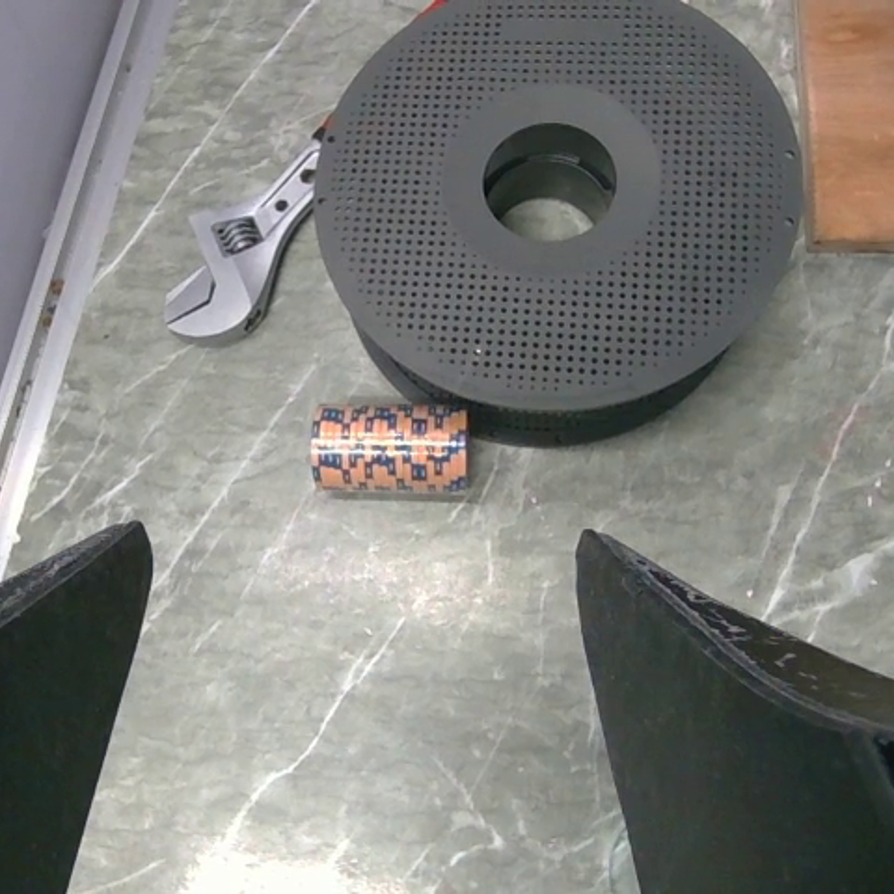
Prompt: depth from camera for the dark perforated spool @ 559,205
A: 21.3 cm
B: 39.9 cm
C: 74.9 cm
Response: B: 39.9 cm

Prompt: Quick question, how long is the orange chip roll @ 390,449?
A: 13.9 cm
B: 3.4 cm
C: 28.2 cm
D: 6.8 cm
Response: D: 6.8 cm

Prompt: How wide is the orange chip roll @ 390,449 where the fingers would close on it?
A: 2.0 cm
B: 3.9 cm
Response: B: 3.9 cm

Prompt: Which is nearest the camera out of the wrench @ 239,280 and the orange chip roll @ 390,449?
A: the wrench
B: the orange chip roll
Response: B: the orange chip roll

